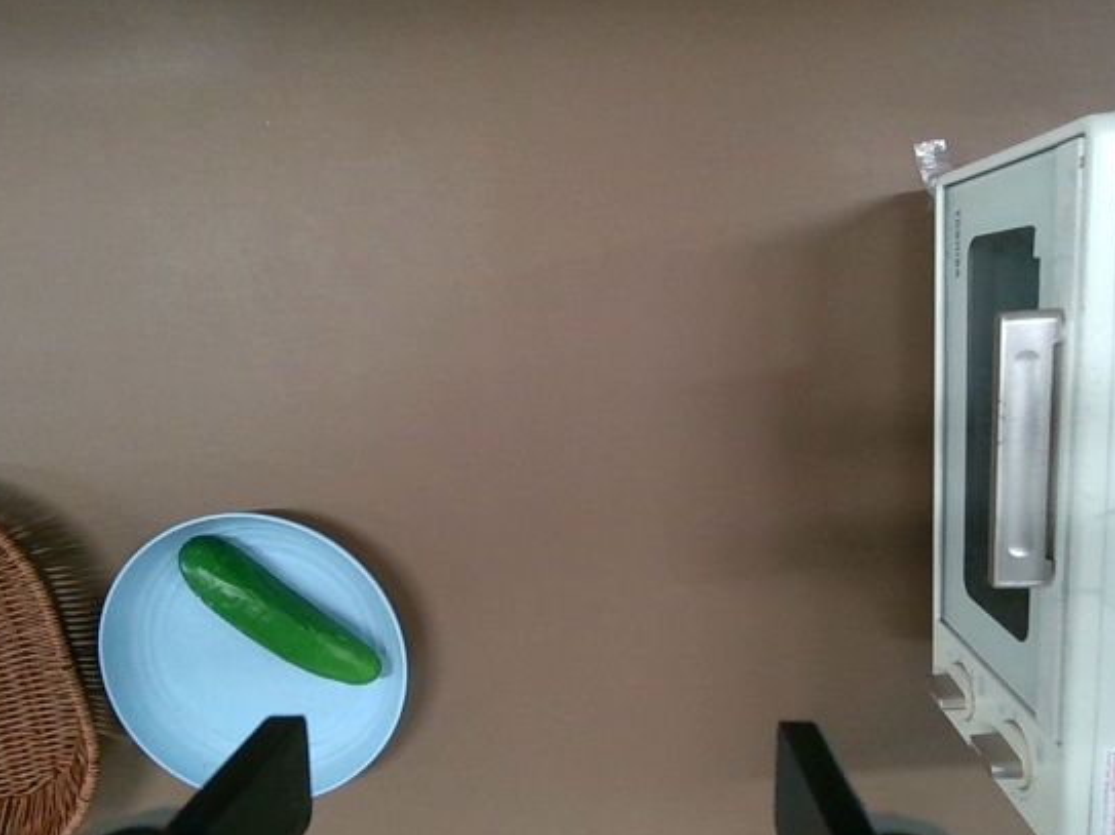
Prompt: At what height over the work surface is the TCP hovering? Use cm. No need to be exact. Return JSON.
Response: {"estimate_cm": 41}

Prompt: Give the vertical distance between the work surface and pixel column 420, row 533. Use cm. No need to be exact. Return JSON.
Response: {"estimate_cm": 0}

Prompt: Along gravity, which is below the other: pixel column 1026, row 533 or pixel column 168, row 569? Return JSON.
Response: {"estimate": "pixel column 168, row 569"}

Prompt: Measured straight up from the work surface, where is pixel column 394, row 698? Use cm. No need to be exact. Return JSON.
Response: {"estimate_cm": 2}

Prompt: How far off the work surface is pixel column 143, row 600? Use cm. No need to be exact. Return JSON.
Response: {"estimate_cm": 2}

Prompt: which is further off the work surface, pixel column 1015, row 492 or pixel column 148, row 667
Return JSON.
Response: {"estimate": "pixel column 1015, row 492"}

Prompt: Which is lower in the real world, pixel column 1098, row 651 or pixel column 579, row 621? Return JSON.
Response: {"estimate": "pixel column 579, row 621"}

